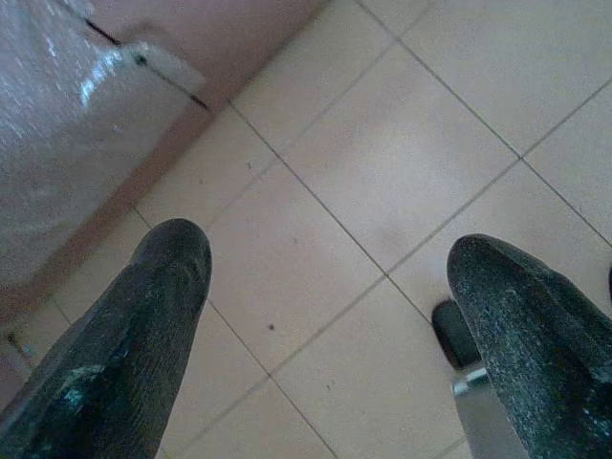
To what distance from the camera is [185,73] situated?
1.813ft

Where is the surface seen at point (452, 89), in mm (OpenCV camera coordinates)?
(238, -230, 642)

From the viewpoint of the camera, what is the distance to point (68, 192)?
22.10 inches

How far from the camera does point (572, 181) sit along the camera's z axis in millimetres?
608

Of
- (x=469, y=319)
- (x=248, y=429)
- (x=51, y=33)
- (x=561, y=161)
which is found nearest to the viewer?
(x=469, y=319)

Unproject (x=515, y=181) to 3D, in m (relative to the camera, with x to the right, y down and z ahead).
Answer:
(0.334, -0.075, 0.624)

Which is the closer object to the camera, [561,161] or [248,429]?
[561,161]

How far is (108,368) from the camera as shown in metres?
0.056

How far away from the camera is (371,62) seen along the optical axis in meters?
0.669

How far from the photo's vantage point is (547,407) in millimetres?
64

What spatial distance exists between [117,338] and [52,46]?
450 mm

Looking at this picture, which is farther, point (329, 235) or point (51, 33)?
point (329, 235)

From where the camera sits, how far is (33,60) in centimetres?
38.8

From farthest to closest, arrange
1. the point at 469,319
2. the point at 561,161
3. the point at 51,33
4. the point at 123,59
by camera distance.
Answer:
the point at 561,161 > the point at 123,59 > the point at 51,33 > the point at 469,319

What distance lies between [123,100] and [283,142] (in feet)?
0.921

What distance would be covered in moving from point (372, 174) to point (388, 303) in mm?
222

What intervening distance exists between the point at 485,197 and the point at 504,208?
0.035m

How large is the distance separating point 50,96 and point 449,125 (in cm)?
56.2

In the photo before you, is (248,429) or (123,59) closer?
(123,59)

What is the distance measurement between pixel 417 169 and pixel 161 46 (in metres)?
0.425

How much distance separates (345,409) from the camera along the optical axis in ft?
2.235

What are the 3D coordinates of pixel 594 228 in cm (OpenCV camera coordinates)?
(44.2, 0.0, 59.8)

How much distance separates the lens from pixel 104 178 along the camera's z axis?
600mm
